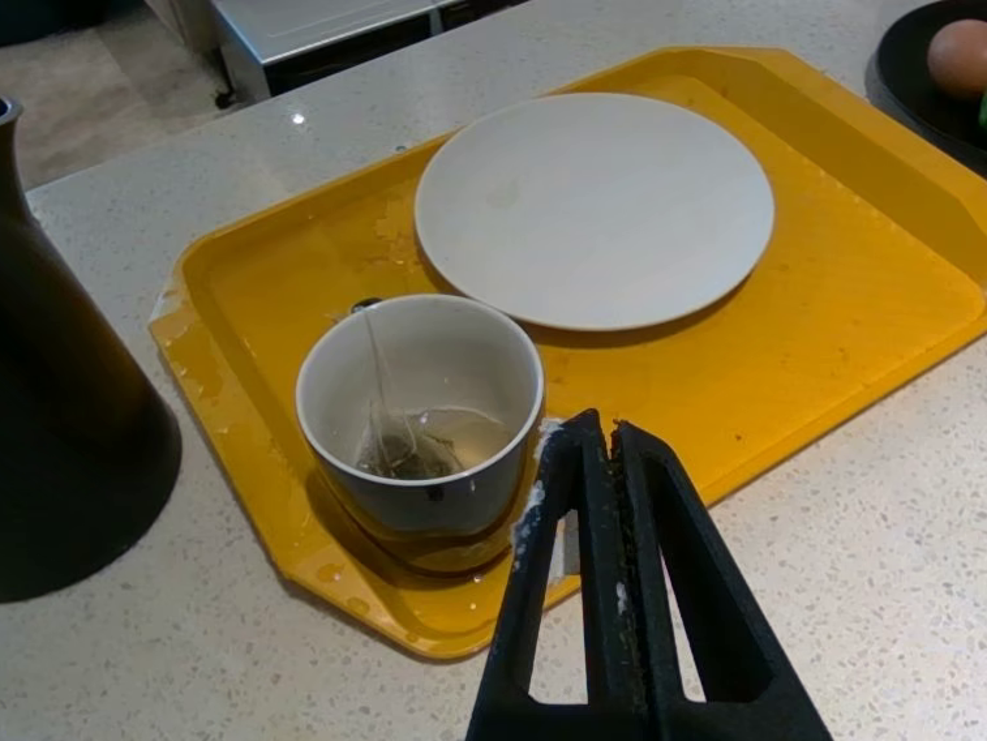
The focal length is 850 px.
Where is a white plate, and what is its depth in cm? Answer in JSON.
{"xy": [595, 206], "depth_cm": 49.1}
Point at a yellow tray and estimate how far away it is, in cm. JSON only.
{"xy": [884, 282], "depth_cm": 46.8}
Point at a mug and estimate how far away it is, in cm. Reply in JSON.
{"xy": [455, 350], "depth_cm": 34.1}
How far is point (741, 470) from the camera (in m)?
0.387
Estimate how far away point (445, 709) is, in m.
0.340
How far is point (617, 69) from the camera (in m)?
0.558
